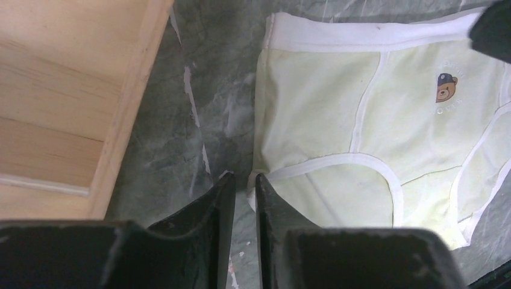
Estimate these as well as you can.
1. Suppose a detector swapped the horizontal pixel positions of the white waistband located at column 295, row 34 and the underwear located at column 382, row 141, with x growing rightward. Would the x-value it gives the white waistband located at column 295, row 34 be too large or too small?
too large
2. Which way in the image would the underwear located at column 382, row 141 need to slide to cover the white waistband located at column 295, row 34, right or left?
left
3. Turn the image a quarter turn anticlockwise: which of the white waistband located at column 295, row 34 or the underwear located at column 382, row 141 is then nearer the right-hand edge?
the underwear
